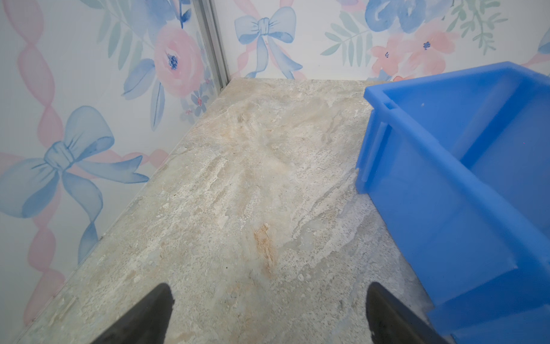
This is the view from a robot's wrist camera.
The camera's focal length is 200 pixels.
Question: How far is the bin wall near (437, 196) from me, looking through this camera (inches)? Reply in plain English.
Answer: 5.8 inches from the camera.

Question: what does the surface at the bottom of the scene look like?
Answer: it's a mottled grey and beige surface that looks a bit like stone.

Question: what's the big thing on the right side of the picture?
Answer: a blue plastic bin

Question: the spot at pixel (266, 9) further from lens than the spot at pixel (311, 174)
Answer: Yes

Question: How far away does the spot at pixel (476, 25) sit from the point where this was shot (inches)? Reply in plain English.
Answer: Looks like 14.7 inches.

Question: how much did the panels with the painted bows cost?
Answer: can't tell from the photo

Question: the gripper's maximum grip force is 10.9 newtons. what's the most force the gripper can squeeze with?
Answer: 10.9 newtons

